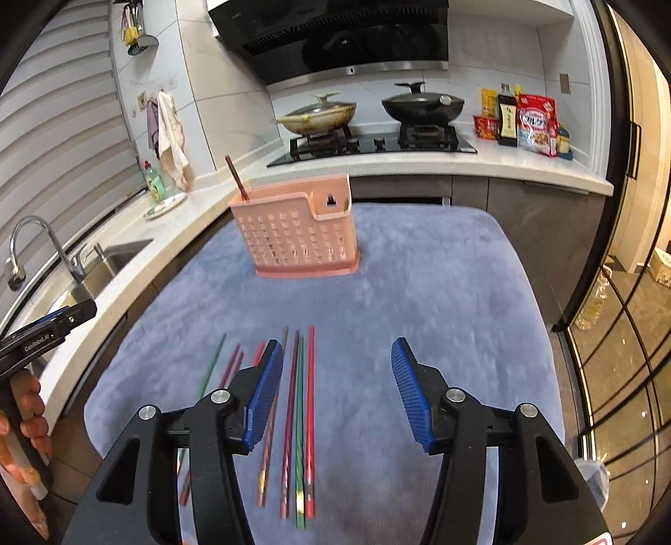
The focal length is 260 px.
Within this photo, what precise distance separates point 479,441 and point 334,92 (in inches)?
40.77

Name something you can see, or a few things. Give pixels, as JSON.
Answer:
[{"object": "glass door", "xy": [621, 315]}]

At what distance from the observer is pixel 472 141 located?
0.841m

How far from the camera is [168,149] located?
0.753 metres

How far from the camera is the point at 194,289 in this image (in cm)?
45.9

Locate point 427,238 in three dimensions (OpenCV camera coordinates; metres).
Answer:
(0.168, -0.081, 0.462)

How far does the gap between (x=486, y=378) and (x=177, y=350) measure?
1.423ft

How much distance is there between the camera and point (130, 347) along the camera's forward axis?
36.0 centimetres

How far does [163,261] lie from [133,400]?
1.176 ft

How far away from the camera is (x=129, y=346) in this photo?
36.4 cm

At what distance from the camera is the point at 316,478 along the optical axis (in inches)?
7.76

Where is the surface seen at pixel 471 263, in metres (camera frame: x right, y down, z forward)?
(0.221, -0.031, 0.388)

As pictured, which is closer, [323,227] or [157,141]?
[323,227]

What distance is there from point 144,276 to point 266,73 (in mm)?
1100

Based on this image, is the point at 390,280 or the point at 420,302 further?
the point at 390,280

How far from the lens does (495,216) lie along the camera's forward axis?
0.713m

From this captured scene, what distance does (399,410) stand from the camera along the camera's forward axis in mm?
240
